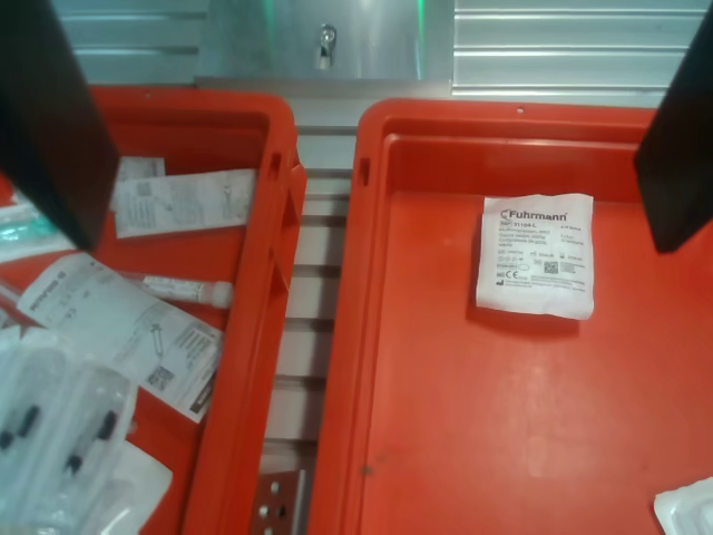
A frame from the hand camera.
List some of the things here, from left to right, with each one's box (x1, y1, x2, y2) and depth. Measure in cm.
1. red plastic bin: [0, 88, 306, 535]; 33.7 cm
2. clear plastic tube: [0, 280, 21, 305]; 46.0 cm
3. white blister package: [0, 328, 137, 533]; 38.9 cm
4. white Fuhrmann packet: [18, 253, 223, 421]; 41.7 cm
5. white Fuhrmann packet: [114, 169, 256, 237]; 47.4 cm
6. white Fuhrmann packet: [116, 157, 165, 183]; 48.4 cm
7. clear plastic tube: [120, 272, 234, 309]; 44.6 cm
8. perforated metal bracket: [252, 470, 306, 535]; 37.2 cm
9. red plastic bin: [309, 100, 713, 535]; 41.4 cm
10. white Fuhrmann packet: [476, 194, 594, 320]; 42.7 cm
11. white blister package: [654, 478, 713, 535]; 37.2 cm

